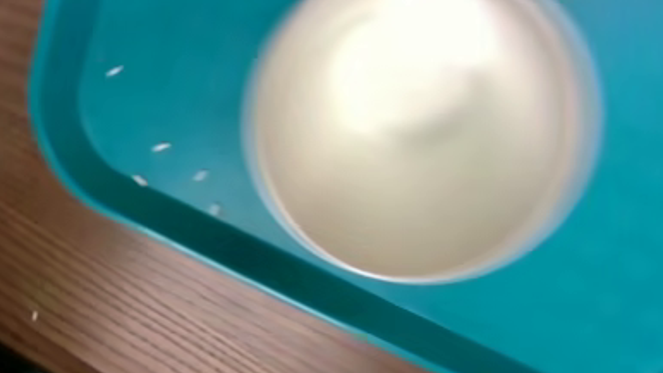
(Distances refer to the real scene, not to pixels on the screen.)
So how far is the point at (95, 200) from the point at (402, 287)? Around 0.136 m.
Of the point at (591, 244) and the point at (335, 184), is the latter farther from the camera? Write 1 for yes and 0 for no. 0
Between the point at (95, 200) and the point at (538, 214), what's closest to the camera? The point at (538, 214).
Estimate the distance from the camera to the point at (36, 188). Around 0.248 m.
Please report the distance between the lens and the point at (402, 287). Around 0.241 m.
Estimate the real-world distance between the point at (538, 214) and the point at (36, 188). Around 0.217 m.
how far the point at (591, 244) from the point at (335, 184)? Around 0.125 m.
